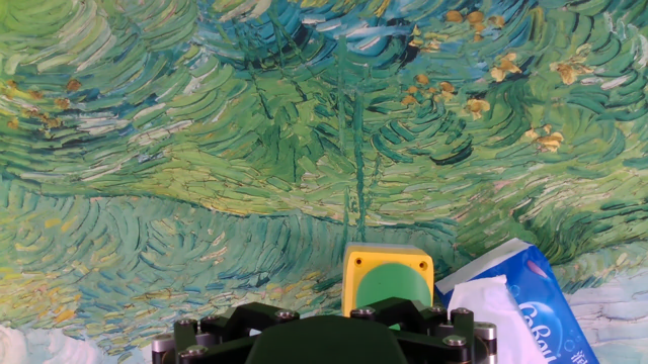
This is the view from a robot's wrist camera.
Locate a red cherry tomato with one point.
No red cherry tomato in this image.
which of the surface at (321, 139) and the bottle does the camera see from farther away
Not found.
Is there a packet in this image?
Yes.
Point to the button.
(388, 279)
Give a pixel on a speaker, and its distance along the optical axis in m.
Not visible.
